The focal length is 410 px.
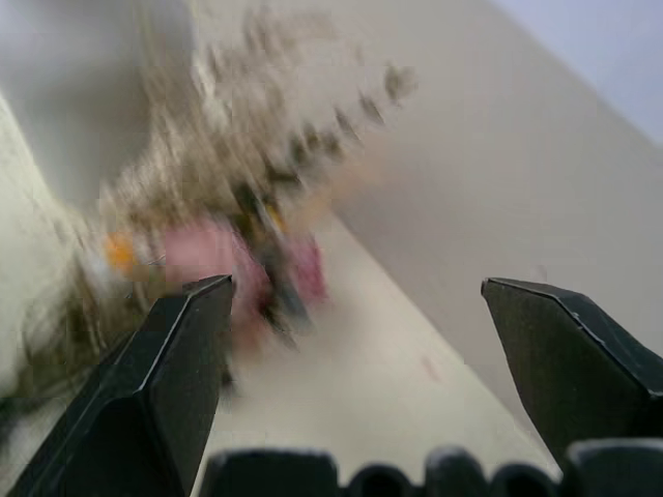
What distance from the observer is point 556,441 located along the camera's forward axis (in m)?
0.075

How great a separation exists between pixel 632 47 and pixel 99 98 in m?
0.506

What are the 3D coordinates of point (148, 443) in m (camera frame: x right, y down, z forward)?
(-0.027, 0.029, 0.060)

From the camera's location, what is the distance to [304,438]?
0.207 meters

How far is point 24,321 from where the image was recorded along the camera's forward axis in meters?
0.187

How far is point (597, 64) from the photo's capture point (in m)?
0.446

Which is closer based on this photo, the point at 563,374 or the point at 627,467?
the point at 627,467

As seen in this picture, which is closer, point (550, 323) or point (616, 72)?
point (550, 323)

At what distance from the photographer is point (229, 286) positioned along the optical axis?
10.5 cm

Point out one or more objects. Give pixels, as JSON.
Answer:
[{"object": "magenta bouquet", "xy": [243, 259]}]

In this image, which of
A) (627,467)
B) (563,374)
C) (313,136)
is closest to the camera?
(627,467)

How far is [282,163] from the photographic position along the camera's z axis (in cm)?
19.6

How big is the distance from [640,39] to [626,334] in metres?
0.494

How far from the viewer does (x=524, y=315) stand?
87 millimetres

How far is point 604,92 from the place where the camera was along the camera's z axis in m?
0.452

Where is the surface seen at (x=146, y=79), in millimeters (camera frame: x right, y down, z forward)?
(-71, -67, 160)
